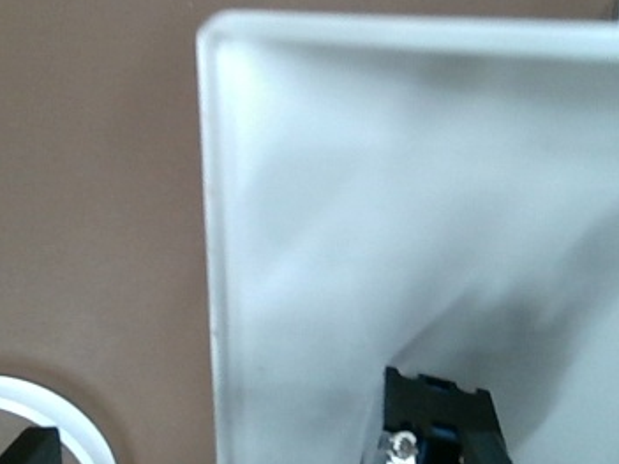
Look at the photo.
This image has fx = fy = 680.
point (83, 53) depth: 383 millimeters
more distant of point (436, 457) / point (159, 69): point (159, 69)
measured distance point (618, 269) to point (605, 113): 42 millimeters
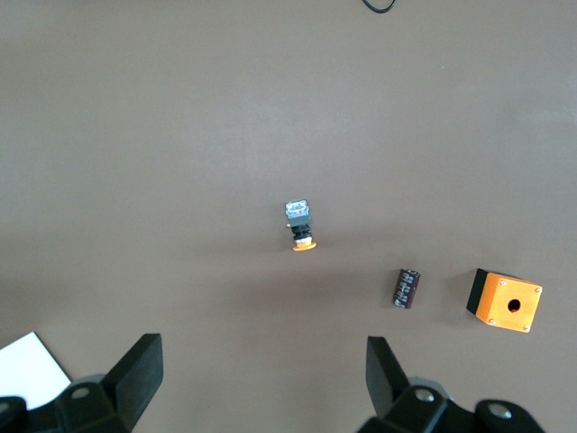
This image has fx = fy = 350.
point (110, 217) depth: 578 millimeters
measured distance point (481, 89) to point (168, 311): 639 millimeters
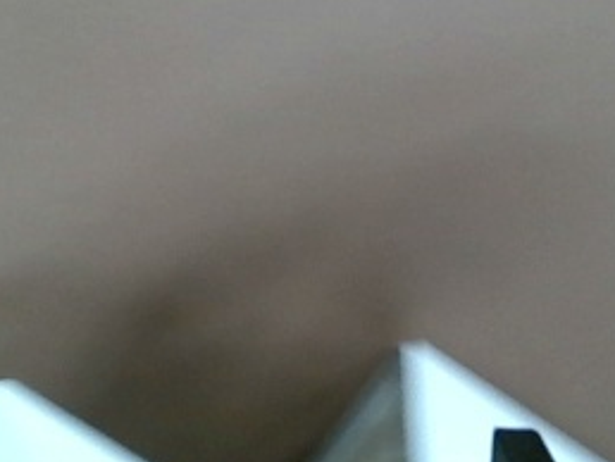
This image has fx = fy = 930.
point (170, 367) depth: 525 millimeters
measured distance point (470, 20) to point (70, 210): 235 millimeters
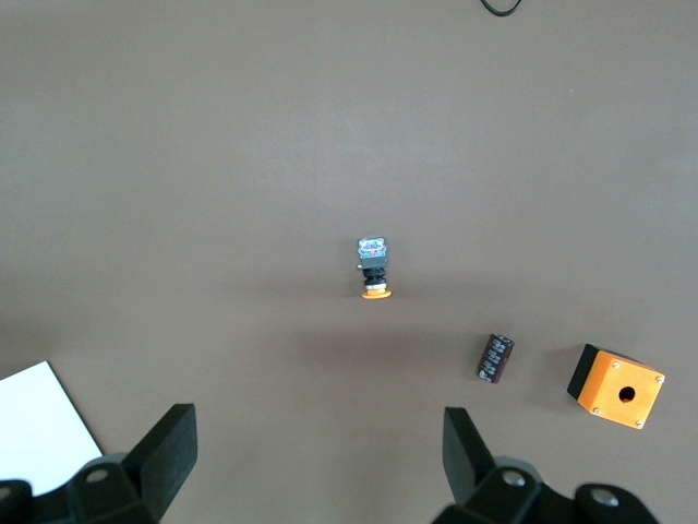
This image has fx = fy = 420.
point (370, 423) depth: 610 millimeters
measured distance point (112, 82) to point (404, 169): 404 millimeters
